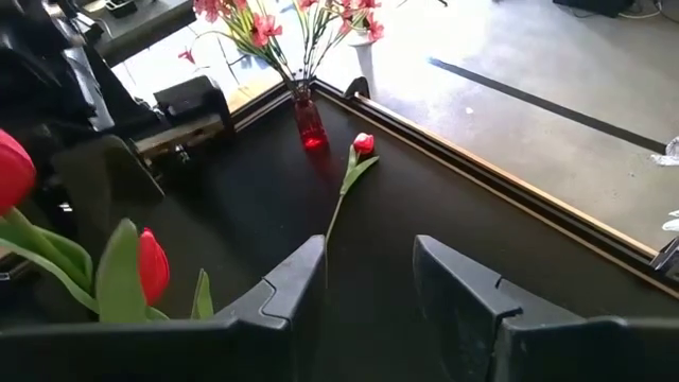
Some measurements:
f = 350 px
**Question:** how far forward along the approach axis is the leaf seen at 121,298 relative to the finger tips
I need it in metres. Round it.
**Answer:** 0.03 metres

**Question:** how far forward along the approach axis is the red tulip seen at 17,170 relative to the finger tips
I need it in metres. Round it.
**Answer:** 0.05 metres

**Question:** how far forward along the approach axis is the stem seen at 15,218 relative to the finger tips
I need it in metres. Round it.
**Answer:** 0.03 metres

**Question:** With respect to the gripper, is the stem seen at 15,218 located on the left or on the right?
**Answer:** left

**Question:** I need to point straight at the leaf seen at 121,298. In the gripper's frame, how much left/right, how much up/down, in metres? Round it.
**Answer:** left 0.11 metres / down 0.04 metres

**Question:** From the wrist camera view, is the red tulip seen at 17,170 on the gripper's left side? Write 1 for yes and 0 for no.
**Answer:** 1

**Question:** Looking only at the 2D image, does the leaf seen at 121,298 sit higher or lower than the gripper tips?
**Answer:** lower

